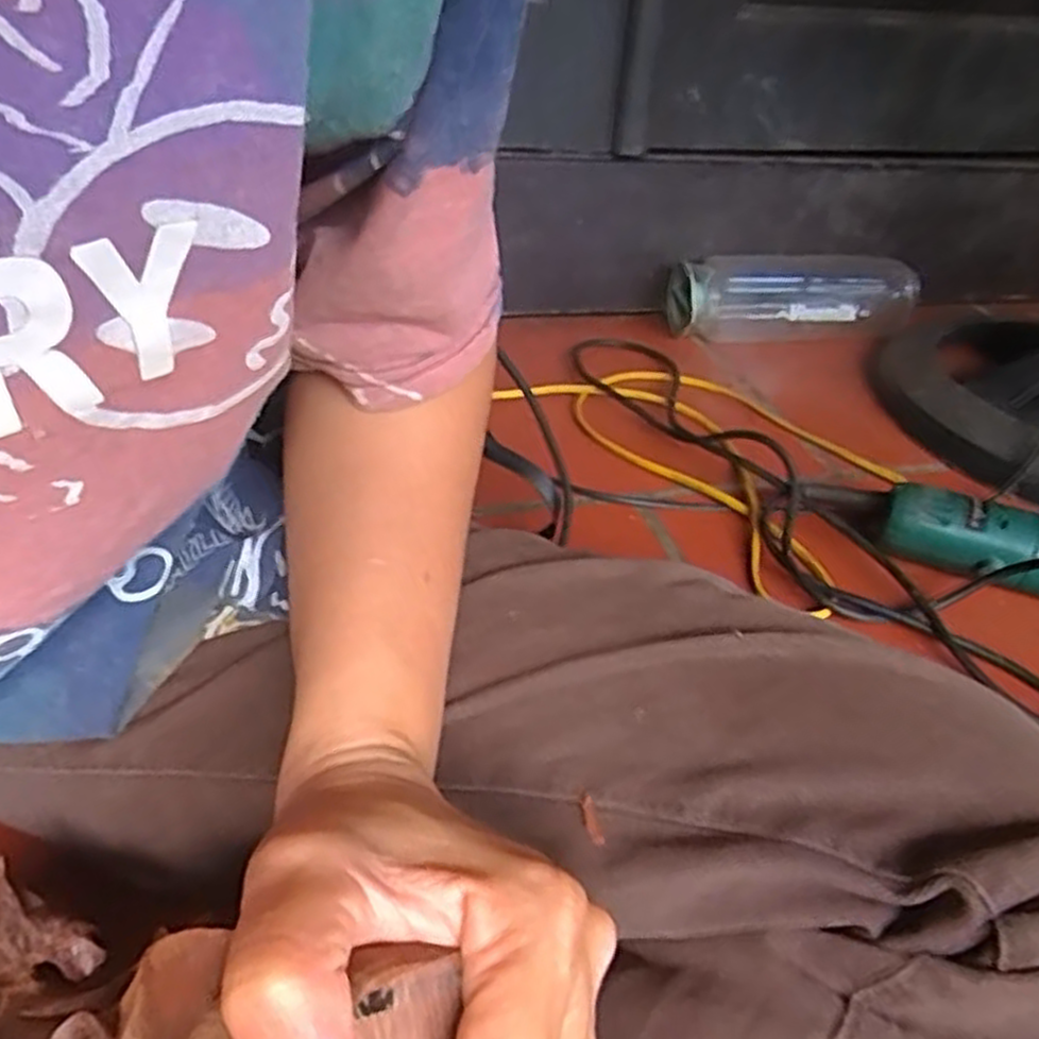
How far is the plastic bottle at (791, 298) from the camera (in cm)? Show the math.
Edge pixels: (665, 298), (918, 298)
Physical size ≈ 27.1 cm
Size in pixels = 918 - 665 = 253 px
Focal length ≈ 830 px
Depth = focal length * physical size / size in pixels = 830 * 27.1 / 253 = 88.9 cm
